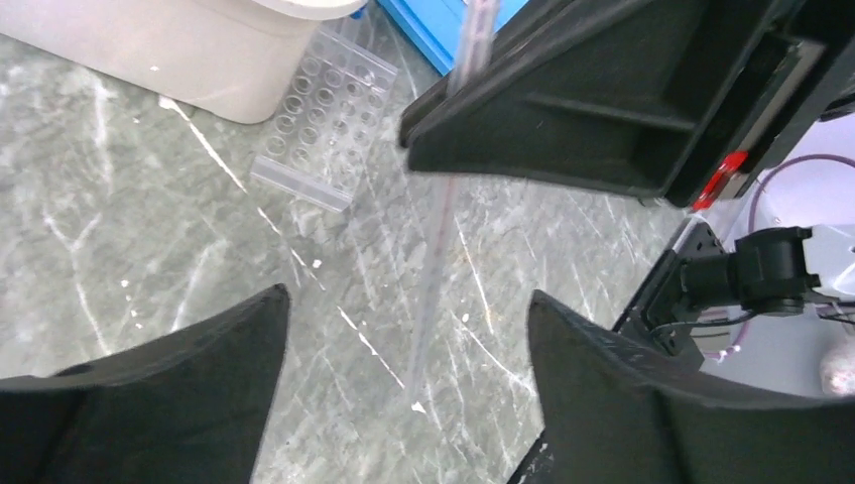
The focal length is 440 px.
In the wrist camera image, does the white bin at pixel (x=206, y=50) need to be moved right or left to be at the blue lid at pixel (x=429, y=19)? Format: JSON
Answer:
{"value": "right"}
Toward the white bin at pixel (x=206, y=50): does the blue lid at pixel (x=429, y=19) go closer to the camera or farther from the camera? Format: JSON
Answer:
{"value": "closer"}
